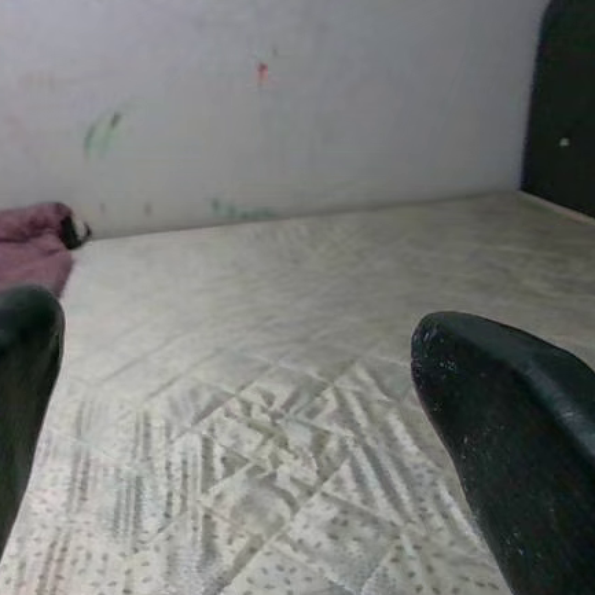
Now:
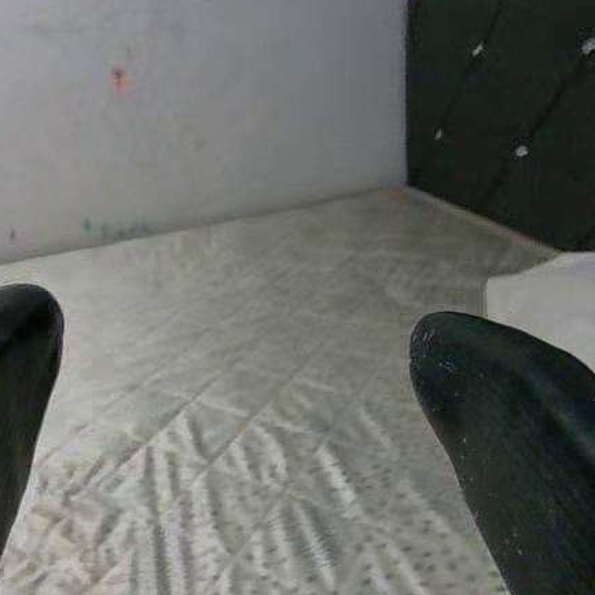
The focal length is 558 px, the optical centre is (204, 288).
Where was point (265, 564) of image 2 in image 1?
hidden
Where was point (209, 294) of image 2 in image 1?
[348, 272]
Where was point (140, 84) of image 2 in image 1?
[281, 78]
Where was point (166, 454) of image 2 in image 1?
[351, 393]
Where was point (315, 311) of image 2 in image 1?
[457, 291]
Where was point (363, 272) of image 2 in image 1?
[495, 263]
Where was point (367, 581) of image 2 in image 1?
hidden
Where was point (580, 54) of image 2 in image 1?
out of view
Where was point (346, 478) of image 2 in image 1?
hidden
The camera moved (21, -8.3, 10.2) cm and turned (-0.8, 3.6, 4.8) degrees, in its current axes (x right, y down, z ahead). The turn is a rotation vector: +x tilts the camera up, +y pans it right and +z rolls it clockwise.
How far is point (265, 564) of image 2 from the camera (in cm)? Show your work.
Same point in image 1: hidden, so can't triangulate
Depth by eye ≈ 52.1 cm
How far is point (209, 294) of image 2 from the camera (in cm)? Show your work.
Same point in image 1: (348, 272)
Lens distortion: small
Without the rotation = (348, 272) rotated by (0.8, -3.6, -4.8) degrees = (309, 254)
Parallax in x = 309 − 209 = 100 px
Pixels from centre = 309 − 204 = 105 px
Depth = (focal length × move right − pixels from centre × move ahead) ÷ parallax = (558 × 21 − 105 × 10.2) ÷ 100 = (11718 − 1071) ÷ 100 = 10647 ÷ 100 = 106.5 cm
